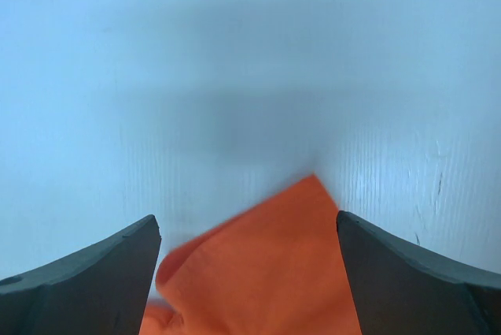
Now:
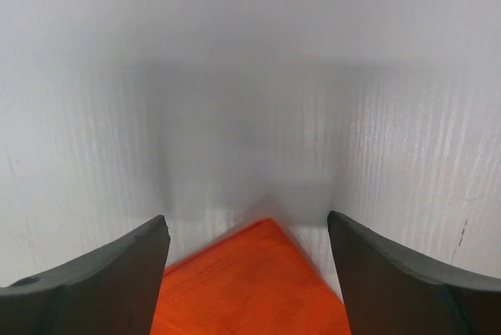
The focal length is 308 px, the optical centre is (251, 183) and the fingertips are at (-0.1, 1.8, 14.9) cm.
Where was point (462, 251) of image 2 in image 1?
[441, 198]
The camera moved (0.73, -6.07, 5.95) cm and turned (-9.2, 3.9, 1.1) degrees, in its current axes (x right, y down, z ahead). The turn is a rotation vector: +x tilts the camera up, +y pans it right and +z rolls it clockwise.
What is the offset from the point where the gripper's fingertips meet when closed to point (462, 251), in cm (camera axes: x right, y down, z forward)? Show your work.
In image 1: (441, 198)
Lens distortion: small
With the camera's turn undone = (441, 198) rotated by (9.2, -3.9, -1.1) degrees = (414, 145)
Parallax in y = 145 - 251 = -106 px
Pixels from centre = 145 - 183 = -38 px
Depth = (focal length × move down - pixels from centre × move ahead) / parallax = (308 × (-6.07) - (-38) × 5.95) / (-106) = (-1869.56 - (-226.1)) / (-106) = -1643.46 / (-106) = 15.5 cm
Right of the camera ≈ 10.8 cm
Down from the camera ≈ 3.5 cm
Offset = (right, down, depth) - fingertips = (10.8, 3.5, 15.5) - (-0.1, 1.8, 14.9) = (10.9, 1.7, 0.6) cm
Between the fingers? no
